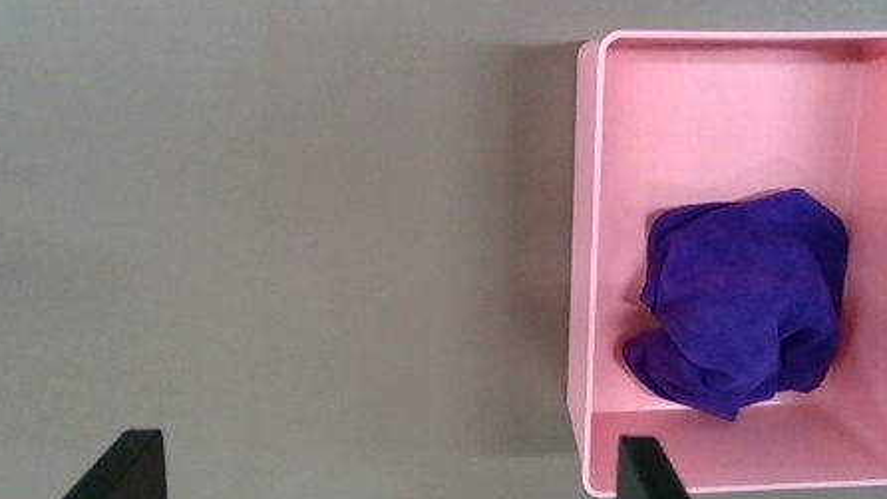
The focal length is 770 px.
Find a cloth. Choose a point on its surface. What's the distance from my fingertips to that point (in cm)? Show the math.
Where the fingertips would meet: pixel (399, 452), depth: about 16.4 cm
Cloth: pixel (744, 287), depth: about 56.6 cm
Ahead = object depth - fingertip depth = 56.6 - 16.4 = 40.2 cm
Right of the fingertips: about 22.8 cm
Down from the fingertips: about 2.5 cm
Distance = sqrt(ahead^2 + right^2 + down^2) = sqrt(40.2^2 + 22.8^2 + 2.5^2) = 46.3 cm
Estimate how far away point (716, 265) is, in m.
0.578
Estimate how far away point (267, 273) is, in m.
0.593
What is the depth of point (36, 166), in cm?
56.7
